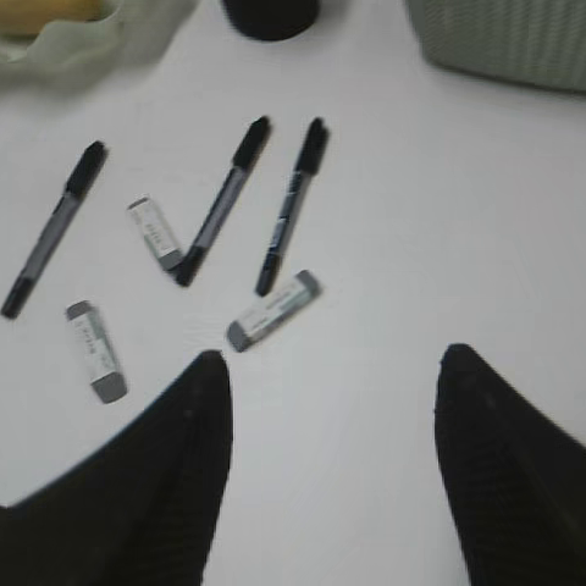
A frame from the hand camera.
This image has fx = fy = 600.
(1) is the eraser left of the jaws
Solution: yes
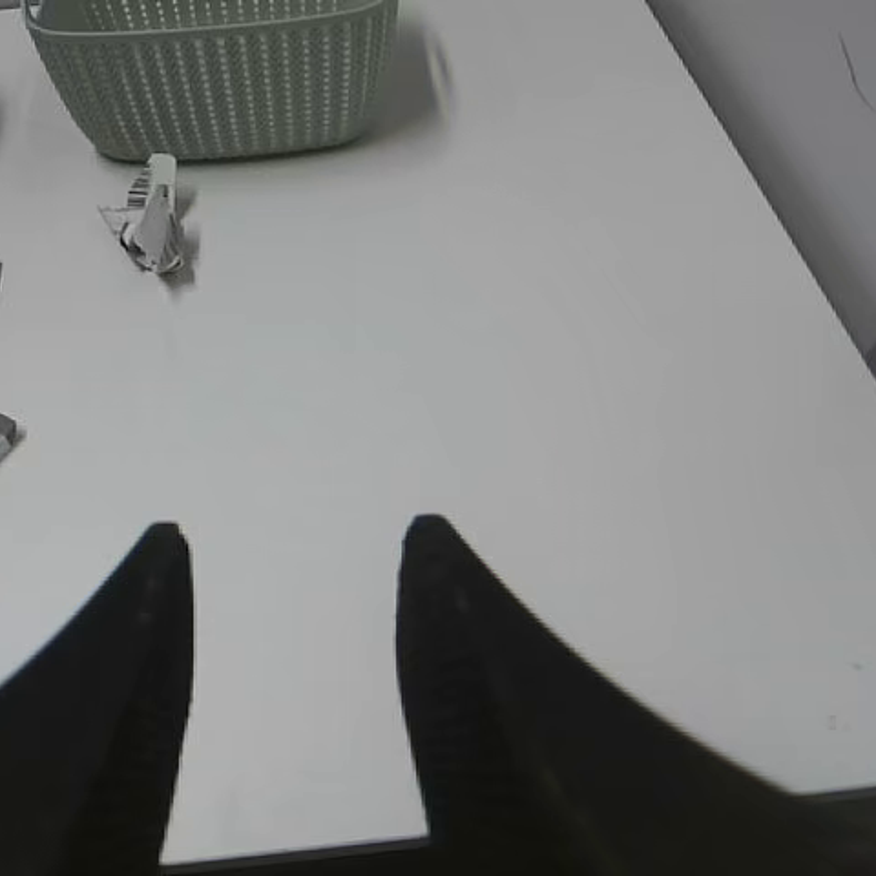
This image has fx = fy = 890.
(2) is the waste paper located at (152, 218) left of the jaws
Solution: yes
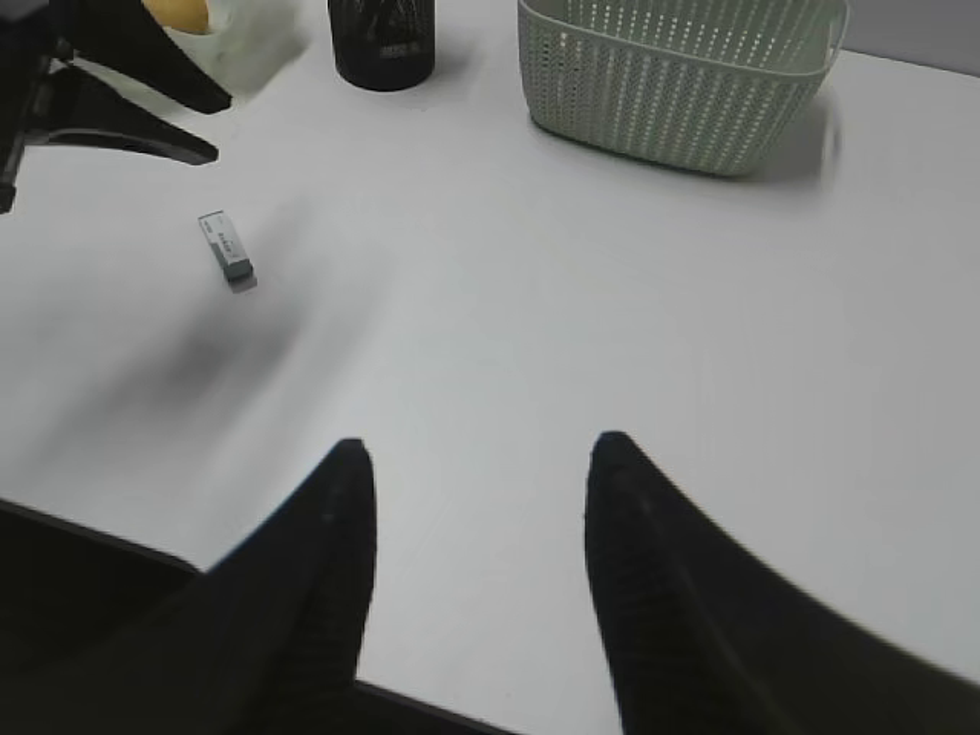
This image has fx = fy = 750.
(3) is the eraser left of the jaws
Solution: yes
